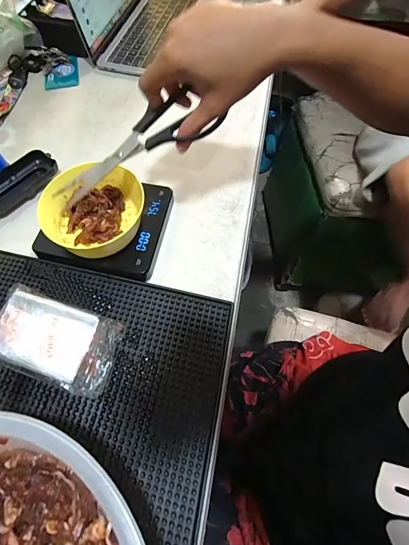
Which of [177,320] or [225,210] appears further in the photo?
[225,210]

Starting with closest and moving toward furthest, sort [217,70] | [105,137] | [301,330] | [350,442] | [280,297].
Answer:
[217,70], [350,442], [105,137], [301,330], [280,297]

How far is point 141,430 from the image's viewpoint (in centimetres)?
32.2

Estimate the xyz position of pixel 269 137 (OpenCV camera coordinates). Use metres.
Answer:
(0.228, -0.498, 1.201)

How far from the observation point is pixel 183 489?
305 millimetres

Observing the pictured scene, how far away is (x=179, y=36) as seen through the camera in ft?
0.808

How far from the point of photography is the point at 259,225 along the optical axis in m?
1.302

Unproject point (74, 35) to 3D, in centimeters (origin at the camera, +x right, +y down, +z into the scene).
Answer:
(-23.4, -42.7, 51.9)

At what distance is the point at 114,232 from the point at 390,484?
0.316 m

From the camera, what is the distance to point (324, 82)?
0.969 feet

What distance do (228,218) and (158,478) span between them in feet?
0.917

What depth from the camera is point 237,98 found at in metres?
0.277

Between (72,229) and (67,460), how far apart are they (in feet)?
0.809

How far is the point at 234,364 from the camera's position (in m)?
0.536

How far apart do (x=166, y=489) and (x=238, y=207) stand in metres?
0.305

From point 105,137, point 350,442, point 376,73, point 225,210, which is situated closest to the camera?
point 376,73

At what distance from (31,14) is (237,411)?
2.644 feet

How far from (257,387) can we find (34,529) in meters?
0.329

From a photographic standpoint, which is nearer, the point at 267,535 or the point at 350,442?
the point at 350,442

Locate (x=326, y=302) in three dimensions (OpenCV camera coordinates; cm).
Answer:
(39.3, 8.5, 120.6)

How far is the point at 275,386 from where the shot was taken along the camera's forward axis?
0.507m

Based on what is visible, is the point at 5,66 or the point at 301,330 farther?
the point at 301,330

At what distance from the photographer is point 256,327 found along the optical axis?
1.140 meters
